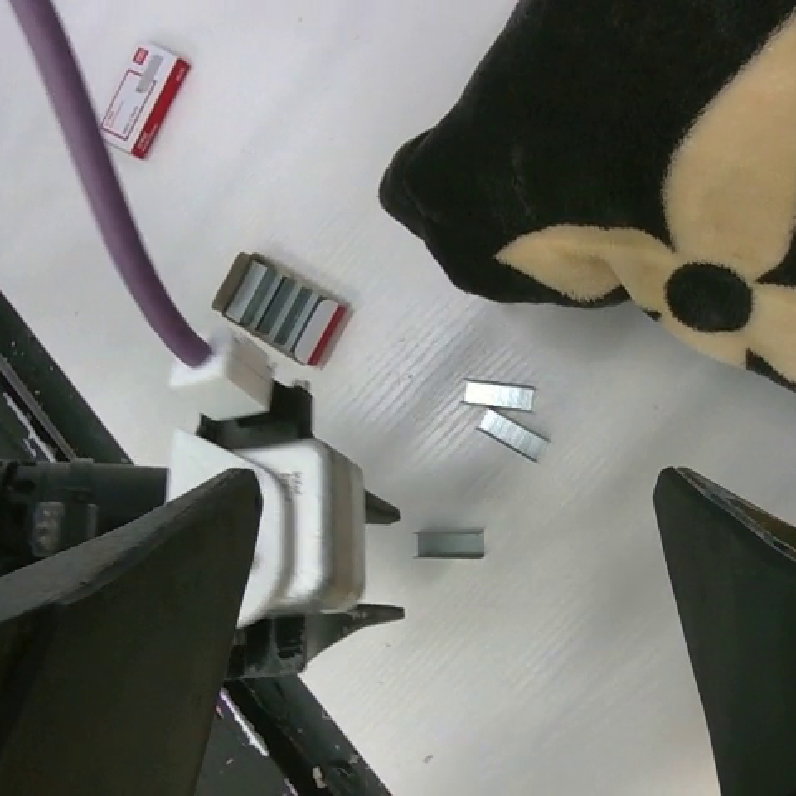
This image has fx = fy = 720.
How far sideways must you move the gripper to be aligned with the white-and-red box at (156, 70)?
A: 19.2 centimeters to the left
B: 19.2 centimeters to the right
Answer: A
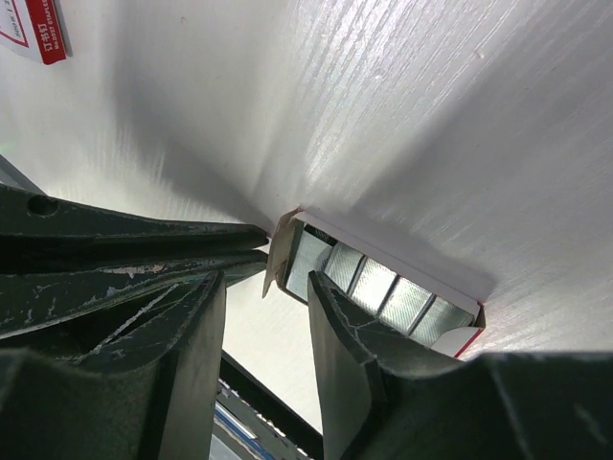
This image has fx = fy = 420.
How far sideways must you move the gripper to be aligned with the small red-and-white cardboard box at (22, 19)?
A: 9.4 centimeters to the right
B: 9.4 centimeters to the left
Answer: B
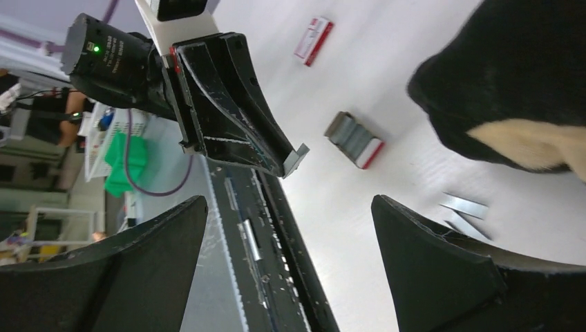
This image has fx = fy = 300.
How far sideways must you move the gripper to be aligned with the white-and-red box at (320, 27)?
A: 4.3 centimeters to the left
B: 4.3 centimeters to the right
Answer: B
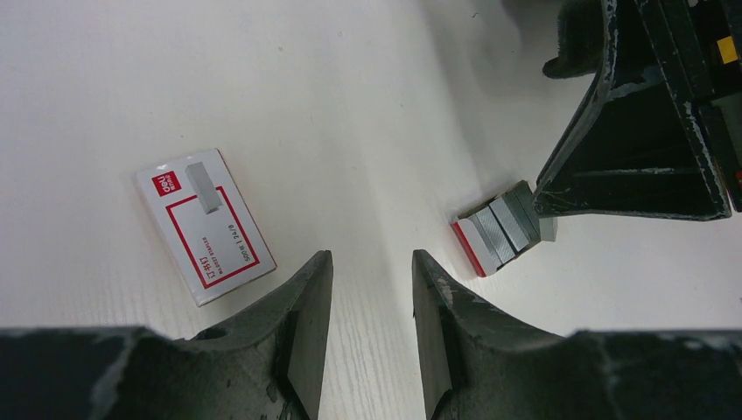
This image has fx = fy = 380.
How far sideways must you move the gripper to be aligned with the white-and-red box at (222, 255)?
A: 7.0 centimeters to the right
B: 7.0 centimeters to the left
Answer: B
